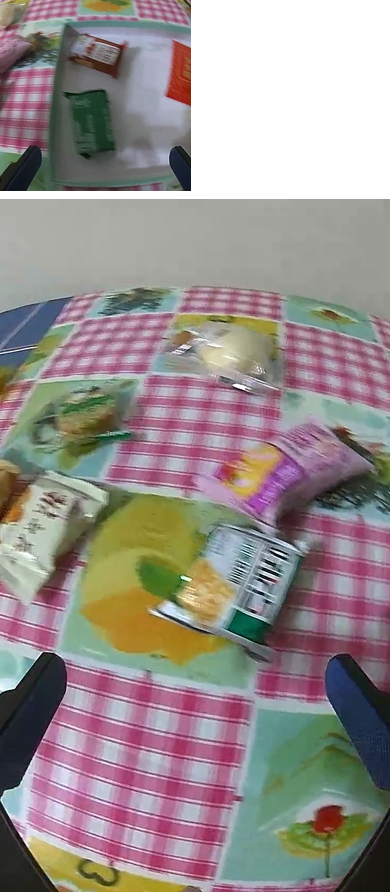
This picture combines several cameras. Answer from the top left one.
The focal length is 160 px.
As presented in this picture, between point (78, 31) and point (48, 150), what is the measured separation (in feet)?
0.637

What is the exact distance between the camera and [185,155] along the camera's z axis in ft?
0.273

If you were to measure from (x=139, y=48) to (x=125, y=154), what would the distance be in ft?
0.547

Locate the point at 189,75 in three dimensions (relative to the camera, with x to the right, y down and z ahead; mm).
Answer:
(145, -33, 206)

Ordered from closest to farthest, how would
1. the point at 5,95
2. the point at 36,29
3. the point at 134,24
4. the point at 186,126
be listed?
the point at 186,126 → the point at 5,95 → the point at 134,24 → the point at 36,29

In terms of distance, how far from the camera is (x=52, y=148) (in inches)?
6.42

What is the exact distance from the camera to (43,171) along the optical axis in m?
0.169

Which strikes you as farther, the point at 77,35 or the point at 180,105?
the point at 77,35

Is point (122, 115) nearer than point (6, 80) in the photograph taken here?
Yes

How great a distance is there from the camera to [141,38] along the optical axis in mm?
251

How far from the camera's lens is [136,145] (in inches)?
7.04

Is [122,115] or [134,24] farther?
[134,24]

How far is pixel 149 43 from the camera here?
0.807 ft

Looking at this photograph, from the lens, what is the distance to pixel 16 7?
30.8cm

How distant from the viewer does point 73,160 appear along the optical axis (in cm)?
17.3

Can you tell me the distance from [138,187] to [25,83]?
21.5 cm

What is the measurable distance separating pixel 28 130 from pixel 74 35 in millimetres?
172

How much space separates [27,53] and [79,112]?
0.158 metres

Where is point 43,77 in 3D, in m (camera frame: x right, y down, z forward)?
(-0.079, -0.028, 0.225)

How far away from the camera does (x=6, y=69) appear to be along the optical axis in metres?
0.228

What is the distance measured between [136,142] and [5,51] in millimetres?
231

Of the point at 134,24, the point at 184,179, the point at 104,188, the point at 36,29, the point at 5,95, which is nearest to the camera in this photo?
the point at 184,179

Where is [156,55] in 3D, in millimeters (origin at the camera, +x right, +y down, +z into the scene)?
(100, -67, 235)
